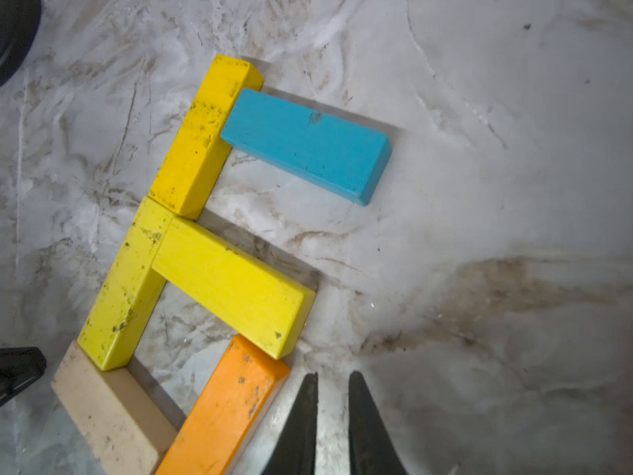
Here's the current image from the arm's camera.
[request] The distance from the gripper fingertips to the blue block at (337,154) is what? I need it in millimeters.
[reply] Approximately 89 mm.
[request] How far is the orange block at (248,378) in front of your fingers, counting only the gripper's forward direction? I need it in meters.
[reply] Approximately 0.016 m.
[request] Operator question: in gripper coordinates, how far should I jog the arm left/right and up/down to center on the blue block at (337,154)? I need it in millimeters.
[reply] 1 mm to the right, then 65 mm up.
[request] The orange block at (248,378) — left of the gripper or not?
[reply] Yep.
